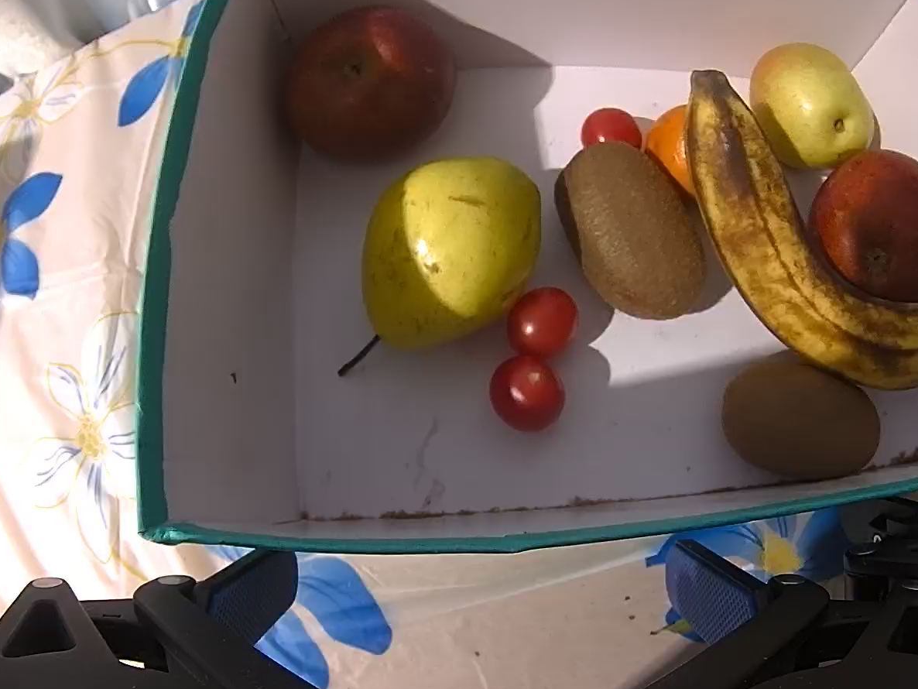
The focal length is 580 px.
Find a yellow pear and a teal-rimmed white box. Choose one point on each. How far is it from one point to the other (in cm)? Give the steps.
Yellow pear: pixel (453, 234), depth ≈ 16.9 cm
Teal-rimmed white box: pixel (570, 3), depth ≈ 19.8 cm
Offset across the image ≈ 12.6 cm
Depth offset = 19.8 - 16.9 = 2.9 cm
Total distance = √(offset across the image² + depth offset²) = √(12.6² + 2.9²) = 12.9 cm
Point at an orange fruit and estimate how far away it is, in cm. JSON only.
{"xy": [664, 139], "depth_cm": 20.2}
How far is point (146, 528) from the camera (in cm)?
10.6
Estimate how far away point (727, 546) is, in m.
0.21
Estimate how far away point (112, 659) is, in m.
0.06
